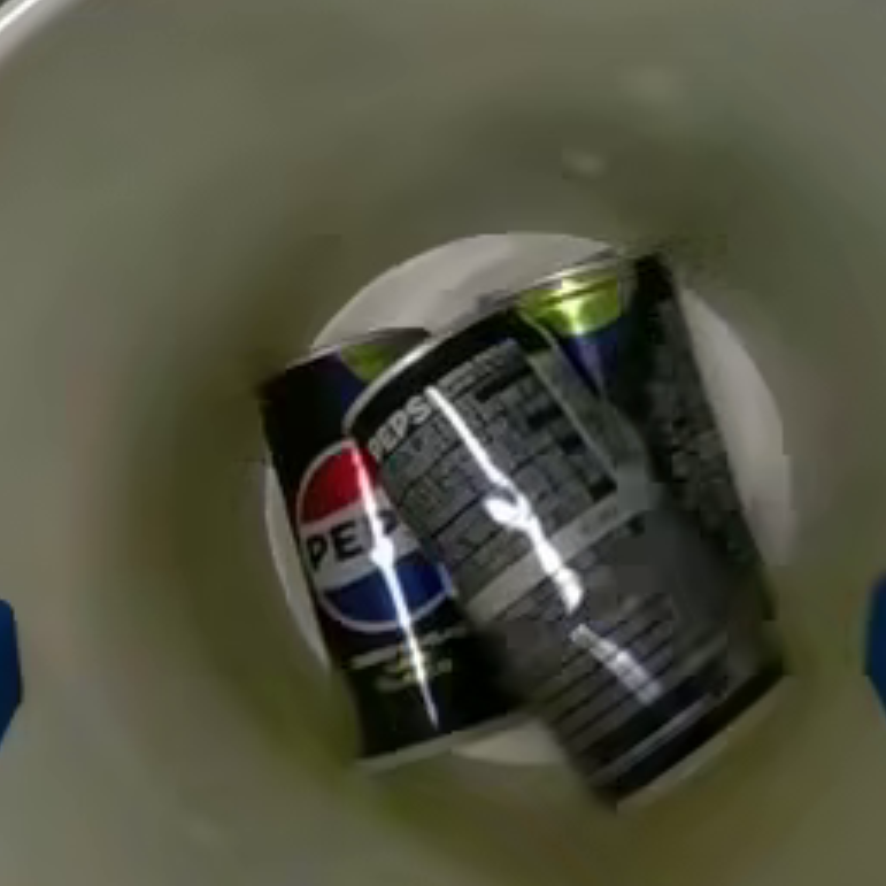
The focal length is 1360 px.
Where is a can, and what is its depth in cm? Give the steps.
Pixel: (398, 636)
Opposite edges: (335, 346), (430, 748)
Apparent size = √((430 − 335)² + (748 − 346)²) = 413 px
Physical size ≈ 10.0 cm
Depth = focal length × physical size / apparent size = 1360 × 10.0 / 413 = 32.9 cm
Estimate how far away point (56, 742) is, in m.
0.239
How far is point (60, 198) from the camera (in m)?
0.229
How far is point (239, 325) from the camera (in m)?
0.335
